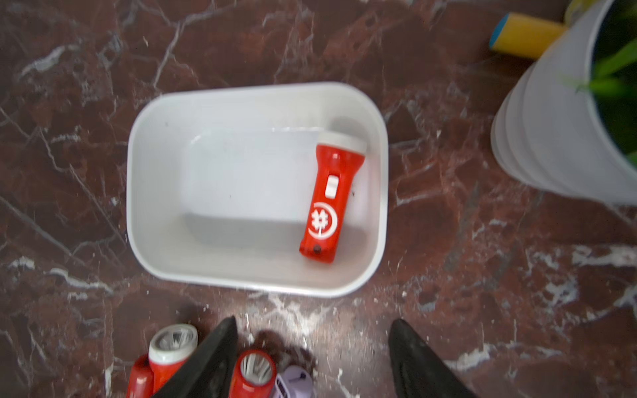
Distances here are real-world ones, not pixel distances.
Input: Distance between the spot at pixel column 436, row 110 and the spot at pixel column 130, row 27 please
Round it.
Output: Roughly 40 cm
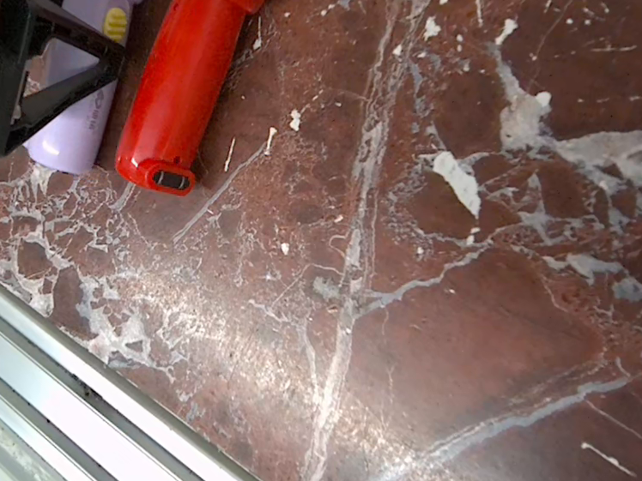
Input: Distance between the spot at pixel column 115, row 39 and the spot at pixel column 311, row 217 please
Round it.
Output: Roughly 13 cm
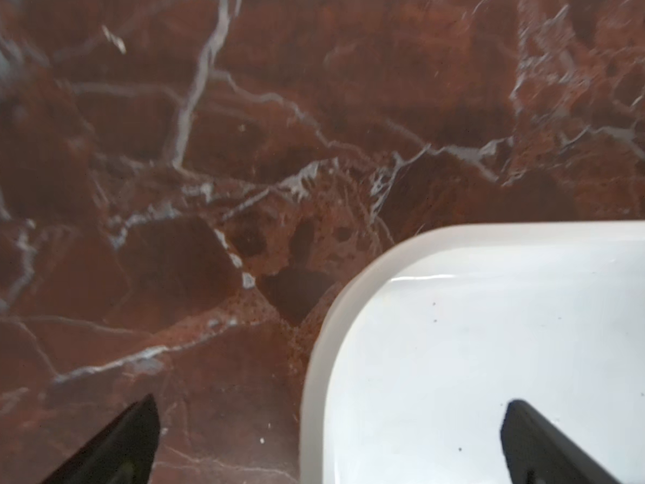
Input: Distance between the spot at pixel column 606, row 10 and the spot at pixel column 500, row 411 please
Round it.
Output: Roughly 20 cm
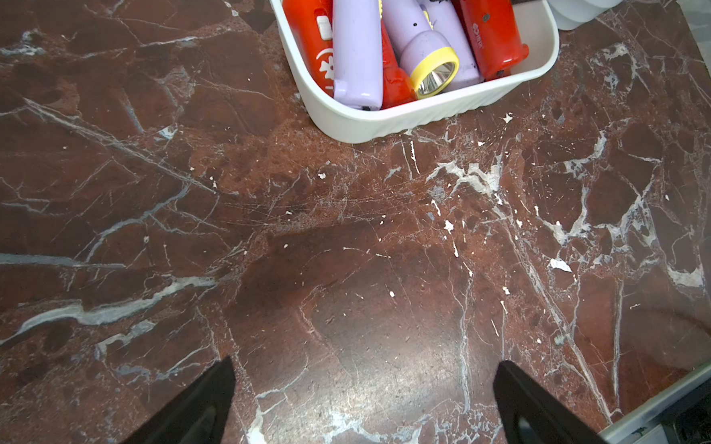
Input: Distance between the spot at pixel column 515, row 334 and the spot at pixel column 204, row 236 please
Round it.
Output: Roughly 28 cm
